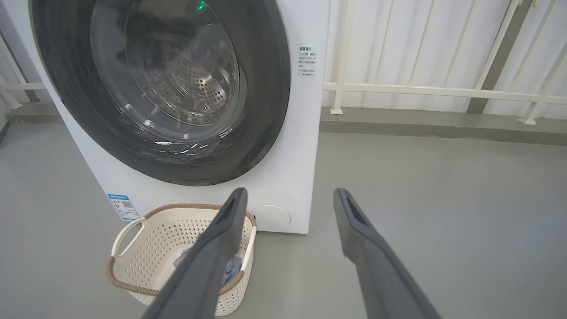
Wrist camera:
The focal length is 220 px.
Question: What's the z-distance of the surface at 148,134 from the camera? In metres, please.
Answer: It's roughly 0.463 m from the lens.

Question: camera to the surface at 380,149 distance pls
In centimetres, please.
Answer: Its depth is about 106.5 cm.

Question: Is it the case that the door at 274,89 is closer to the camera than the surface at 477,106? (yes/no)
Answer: yes

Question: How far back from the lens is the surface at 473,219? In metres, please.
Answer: The surface at 473,219 sits about 0.670 m away.

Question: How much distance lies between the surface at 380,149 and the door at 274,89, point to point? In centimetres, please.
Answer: 85.9 cm or so.

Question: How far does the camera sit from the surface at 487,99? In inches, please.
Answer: About 47.7 in from the camera.

